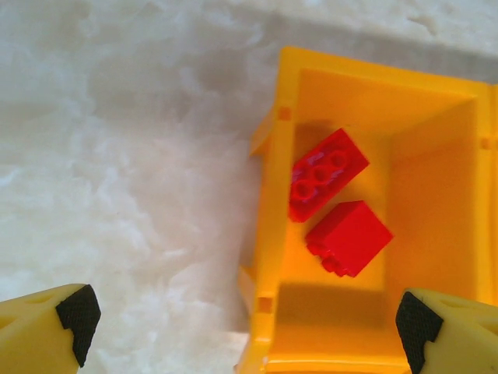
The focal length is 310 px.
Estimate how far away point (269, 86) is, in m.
0.231
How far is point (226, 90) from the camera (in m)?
0.226
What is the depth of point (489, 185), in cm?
16.0
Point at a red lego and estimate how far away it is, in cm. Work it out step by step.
Location: (322, 173)
Opposite edges: (302, 158), (335, 195)
Span in pixels = sqrt((335 - 302)^2 + (195 - 158)^2) = 50 px
Physical span: about 3.3 cm
Distance = focal length * physical span / span in pixels = 310 * 3.3 / 50 = 20.5 cm
